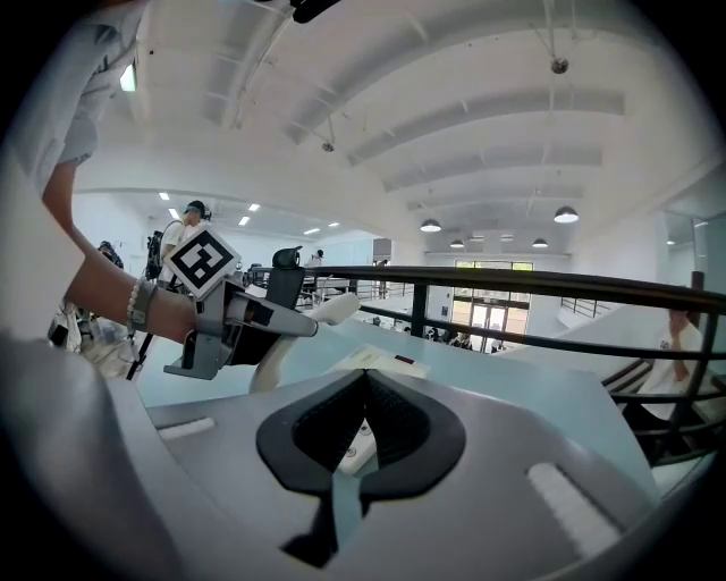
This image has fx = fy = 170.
Calculate the distance from point <214, 209> to point <234, 228>. In meters, please.
1.1 m

Is it point <499, 151> or point <289, 300> that's closer to the camera?
Point <289, 300>

Give me the range from the camera to point <306, 136>. In meters, please.
2.5 m

